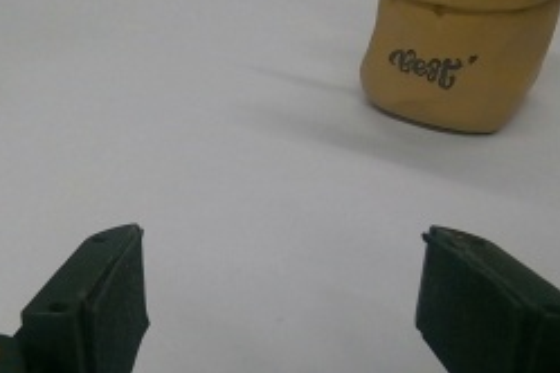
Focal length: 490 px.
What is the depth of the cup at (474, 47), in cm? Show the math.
Actual span ≈ 7.3 cm
Opposite edges: (377, 22), (540, 64)
Apparent span = √((540 - 377)² + (64 - 22)²) = 168 px
Distance = focal length · actual span / apparent span = 490 · 7.3 / 168 = 21.3 cm
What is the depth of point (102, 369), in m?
0.077
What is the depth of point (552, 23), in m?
0.199
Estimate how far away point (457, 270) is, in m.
0.089
